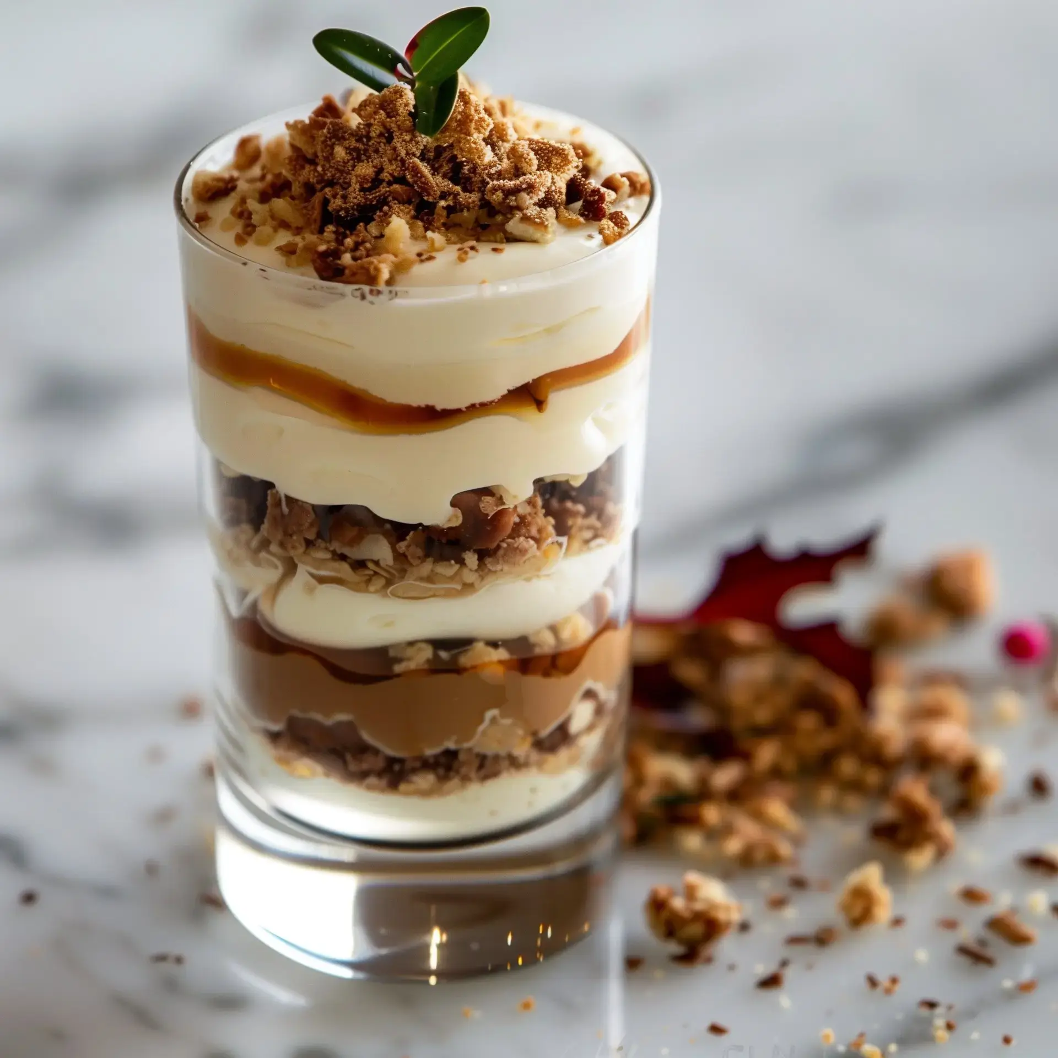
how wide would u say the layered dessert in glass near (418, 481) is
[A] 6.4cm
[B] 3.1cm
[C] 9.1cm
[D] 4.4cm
A
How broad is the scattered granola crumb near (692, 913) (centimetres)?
1.4cm
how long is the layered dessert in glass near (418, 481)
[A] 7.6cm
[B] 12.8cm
B
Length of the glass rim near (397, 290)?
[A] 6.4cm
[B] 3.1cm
A
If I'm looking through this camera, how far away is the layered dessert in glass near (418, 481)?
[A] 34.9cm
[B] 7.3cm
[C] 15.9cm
A
